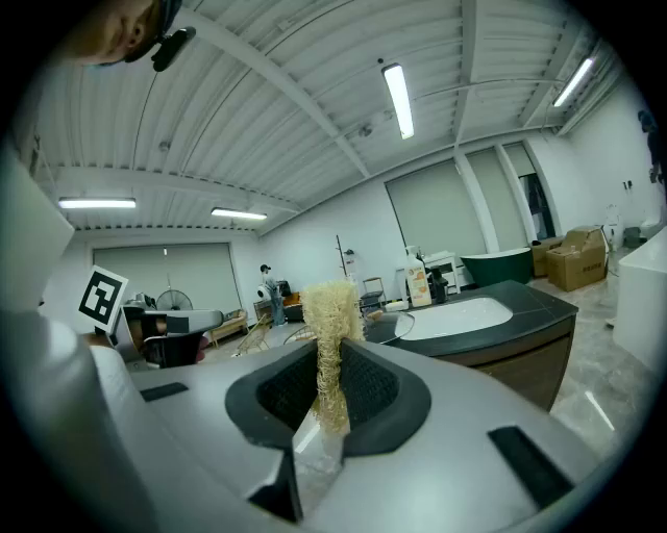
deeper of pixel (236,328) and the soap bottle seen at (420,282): pixel (236,328)
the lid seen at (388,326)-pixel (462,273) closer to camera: lid seen at (388,326)
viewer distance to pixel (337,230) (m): 3.72
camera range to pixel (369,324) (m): 0.67
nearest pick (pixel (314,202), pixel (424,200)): pixel (424,200)
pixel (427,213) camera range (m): 2.86
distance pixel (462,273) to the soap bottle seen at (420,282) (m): 2.67
